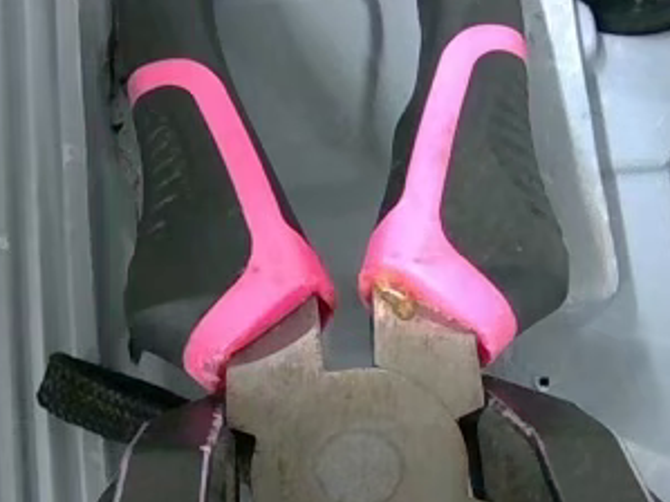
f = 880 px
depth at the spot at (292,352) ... 8.8 cm
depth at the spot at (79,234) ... 11.3 cm
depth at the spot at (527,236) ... 9.7 cm
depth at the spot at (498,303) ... 9.2 cm
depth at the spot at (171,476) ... 7.2 cm
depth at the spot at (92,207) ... 11.5 cm
